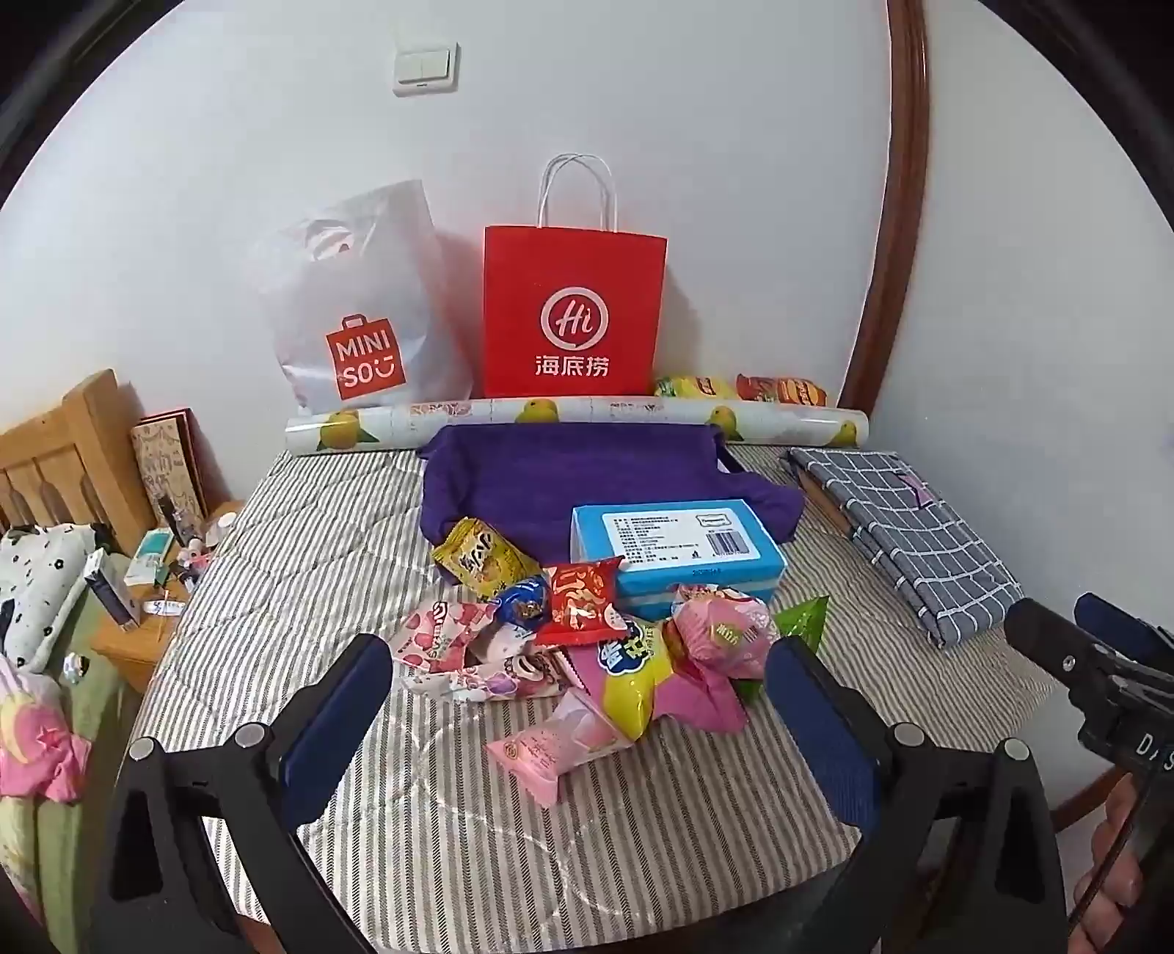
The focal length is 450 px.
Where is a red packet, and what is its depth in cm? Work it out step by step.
Position in the image: (585, 614)
Opposite edges: (576, 563), (581, 645)
Size in the image = √((581 - 576)² + (645 - 563)²) = 82 px
Real size ≈ 5.1 cm
Distance = focal length · real size / size in the image = 450 · 5.1 / 82 = 28.0 cm
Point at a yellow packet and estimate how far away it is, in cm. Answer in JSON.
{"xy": [475, 551], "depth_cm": 32.2}
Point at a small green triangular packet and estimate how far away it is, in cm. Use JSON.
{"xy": [800, 621], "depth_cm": 27.2}
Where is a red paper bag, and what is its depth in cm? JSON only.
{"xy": [572, 299], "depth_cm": 51.4}
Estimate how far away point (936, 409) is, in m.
0.582
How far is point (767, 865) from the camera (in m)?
0.182
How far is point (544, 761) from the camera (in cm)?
22.0
